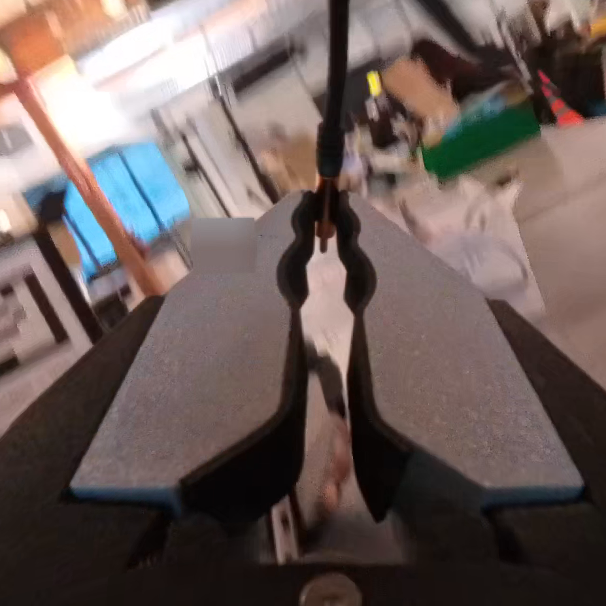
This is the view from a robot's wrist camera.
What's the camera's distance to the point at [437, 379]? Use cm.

roughly 8.0 cm

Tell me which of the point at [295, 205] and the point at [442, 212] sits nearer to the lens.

the point at [295, 205]

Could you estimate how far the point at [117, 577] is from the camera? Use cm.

roughly 5.7 cm

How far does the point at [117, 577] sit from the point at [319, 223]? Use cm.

roughly 9.0 cm

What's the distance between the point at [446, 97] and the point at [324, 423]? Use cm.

roughly 145.3 cm

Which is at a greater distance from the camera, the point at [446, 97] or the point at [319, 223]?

the point at [446, 97]

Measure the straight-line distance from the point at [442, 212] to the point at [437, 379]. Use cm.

roughly 57.3 cm

